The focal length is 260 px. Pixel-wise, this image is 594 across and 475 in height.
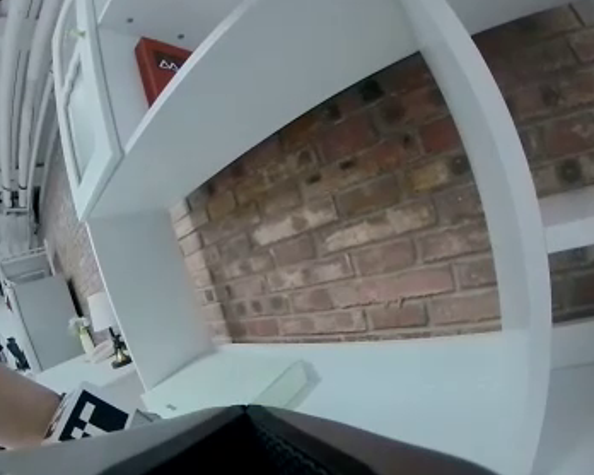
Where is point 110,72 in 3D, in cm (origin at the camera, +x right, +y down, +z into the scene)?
(-31.3, -31.1, 36.0)

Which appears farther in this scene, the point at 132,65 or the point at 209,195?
the point at 209,195

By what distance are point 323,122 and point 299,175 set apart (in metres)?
0.116

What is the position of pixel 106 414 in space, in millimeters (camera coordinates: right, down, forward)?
(-166, 153, 156)

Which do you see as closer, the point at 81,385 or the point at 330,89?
the point at 81,385

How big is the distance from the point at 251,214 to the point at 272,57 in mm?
391

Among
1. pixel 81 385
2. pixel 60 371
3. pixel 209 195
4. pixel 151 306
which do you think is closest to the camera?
pixel 81 385

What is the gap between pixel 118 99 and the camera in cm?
36.2

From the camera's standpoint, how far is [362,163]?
19.02 inches

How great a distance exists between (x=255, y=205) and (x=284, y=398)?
1.426ft

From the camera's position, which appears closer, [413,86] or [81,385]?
[81,385]

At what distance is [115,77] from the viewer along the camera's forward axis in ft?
1.203

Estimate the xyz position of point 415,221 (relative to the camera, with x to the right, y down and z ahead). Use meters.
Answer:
(0.208, -0.032, 0.450)

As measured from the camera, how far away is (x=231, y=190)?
0.654m

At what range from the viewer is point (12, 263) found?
1935mm

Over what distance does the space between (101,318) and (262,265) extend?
0.947 m

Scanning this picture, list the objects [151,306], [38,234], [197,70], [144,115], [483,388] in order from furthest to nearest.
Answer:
[38,234] → [151,306] → [144,115] → [483,388] → [197,70]

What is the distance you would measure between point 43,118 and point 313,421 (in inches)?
92.20

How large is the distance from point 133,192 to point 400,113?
1.761 feet

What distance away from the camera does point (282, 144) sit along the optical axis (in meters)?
0.560

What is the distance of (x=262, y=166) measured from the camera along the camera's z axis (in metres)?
0.594

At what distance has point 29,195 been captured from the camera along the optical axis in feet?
6.187

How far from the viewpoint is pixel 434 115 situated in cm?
40.8
